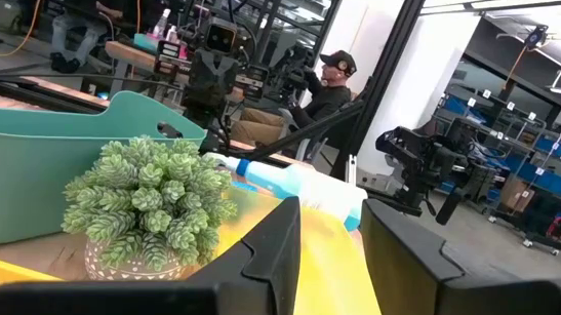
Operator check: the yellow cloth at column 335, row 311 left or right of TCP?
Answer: I'm going with right.
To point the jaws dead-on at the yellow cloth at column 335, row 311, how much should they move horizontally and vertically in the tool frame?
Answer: Move 2.8 centimetres to the right and 26.8 centimetres down.
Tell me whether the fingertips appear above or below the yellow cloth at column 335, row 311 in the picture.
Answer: The fingertips appear above the yellow cloth at column 335, row 311 in the picture.
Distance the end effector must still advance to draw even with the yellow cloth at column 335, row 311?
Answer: Around 22.7 centimetres to go.
